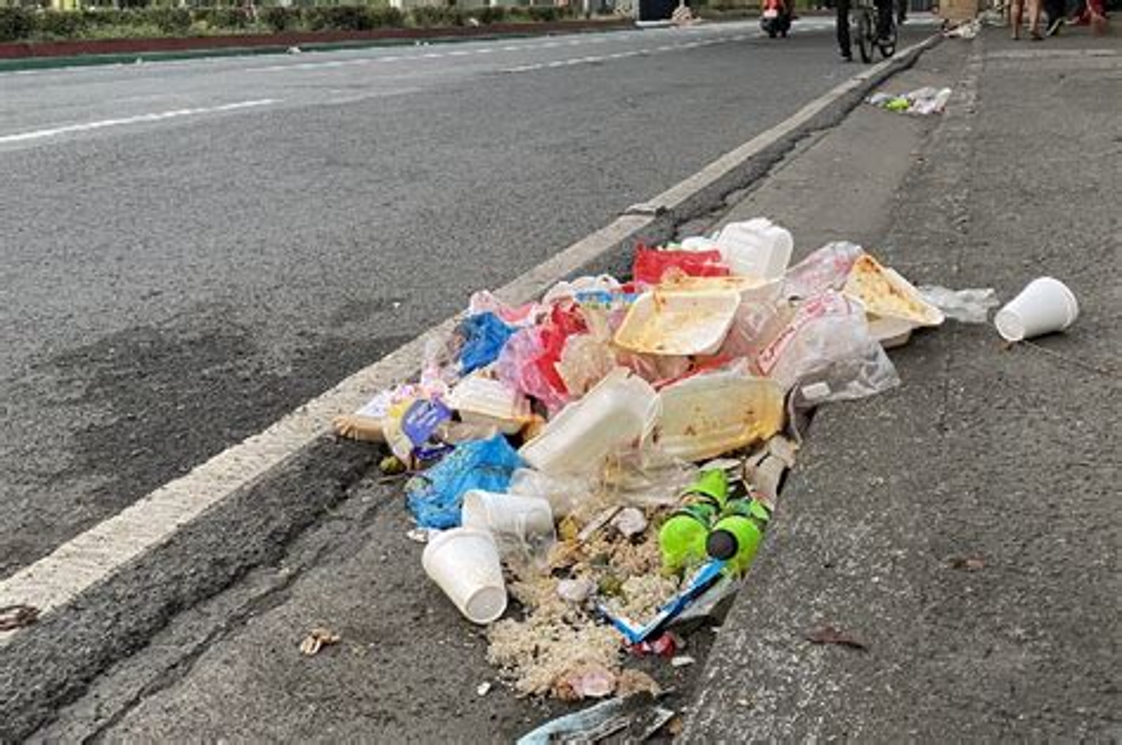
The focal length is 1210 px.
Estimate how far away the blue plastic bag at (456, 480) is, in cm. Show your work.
Edge pixels: (412, 517), (514, 446)
Actual span ≈ 26.8 cm
Span in pixels = √((514 − 412)² + (517 − 446)²) = 124 px
Distance from the camera = focal length × actual span ÷ span in pixels = 1210 × 26.8 ÷ 124 = 261.5 cm
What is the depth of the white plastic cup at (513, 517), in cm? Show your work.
Edge pixels: (461, 509), (554, 521)
Actual span ≈ 18.8 cm
Span in pixels = √((554 − 461)² + (521 − 509)²) = 94 px
Distance from the camera = focal length × actual span ÷ span in pixels = 1210 × 18.8 ÷ 94 = 242.0 cm
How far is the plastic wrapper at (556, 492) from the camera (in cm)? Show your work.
Edge pixels: (509, 485), (594, 503)
Actual span ≈ 18.5 cm
Span in pixels = √((594 − 509)² + (503 − 485)²) = 87 px
Distance from the camera = focal length × actual span ÷ span in pixels = 1210 × 18.5 ÷ 87 = 257.3 cm
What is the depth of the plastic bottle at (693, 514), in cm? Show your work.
Edge pixels: (710, 468), (672, 572)
Actual span ≈ 21.4 cm
Span in pixels = √((710 − 672)² + (572 − 468)²) = 111 px
Distance from the camera = focal length × actual span ÷ span in pixels = 1210 × 21.4 ÷ 111 = 233.3 cm
